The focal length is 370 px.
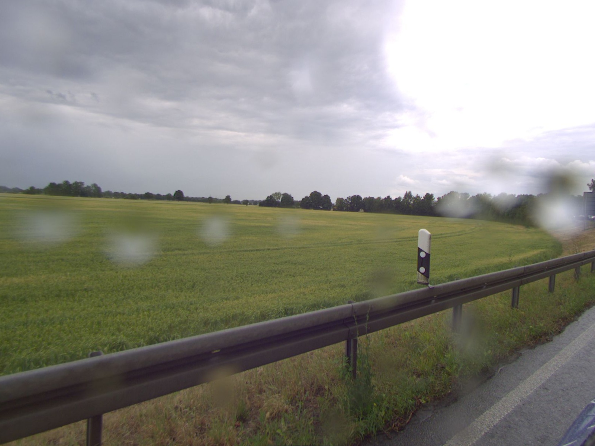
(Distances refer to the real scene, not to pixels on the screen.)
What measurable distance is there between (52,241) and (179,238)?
8622 millimetres

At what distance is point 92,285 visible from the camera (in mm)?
11605

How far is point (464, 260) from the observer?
21.6m

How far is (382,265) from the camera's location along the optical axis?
1882 centimetres

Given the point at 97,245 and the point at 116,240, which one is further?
the point at 116,240

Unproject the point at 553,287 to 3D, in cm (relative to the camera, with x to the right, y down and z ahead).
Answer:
(507, 122, 719)

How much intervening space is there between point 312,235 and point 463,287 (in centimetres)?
2325

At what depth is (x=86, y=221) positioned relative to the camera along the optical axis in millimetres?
41311

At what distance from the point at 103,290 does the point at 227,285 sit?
3.67m

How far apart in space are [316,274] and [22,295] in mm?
9662

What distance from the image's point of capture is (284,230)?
42649 mm

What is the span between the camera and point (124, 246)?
872 inches

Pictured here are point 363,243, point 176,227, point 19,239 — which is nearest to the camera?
point 19,239

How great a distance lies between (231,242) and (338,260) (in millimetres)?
10235

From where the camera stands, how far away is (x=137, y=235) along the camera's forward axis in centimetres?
2893

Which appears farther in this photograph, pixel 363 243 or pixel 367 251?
pixel 363 243

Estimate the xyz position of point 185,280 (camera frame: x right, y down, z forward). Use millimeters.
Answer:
(-3876, 1912, 12859)

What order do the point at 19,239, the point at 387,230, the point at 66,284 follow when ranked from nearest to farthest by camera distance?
the point at 66,284 → the point at 19,239 → the point at 387,230

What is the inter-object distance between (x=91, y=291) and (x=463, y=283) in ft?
44.6

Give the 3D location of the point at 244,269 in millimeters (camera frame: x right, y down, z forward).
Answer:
(-2229, 1891, 15738)

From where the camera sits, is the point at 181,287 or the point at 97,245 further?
the point at 97,245

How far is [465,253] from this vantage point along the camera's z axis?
26748mm

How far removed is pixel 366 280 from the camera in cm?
1399
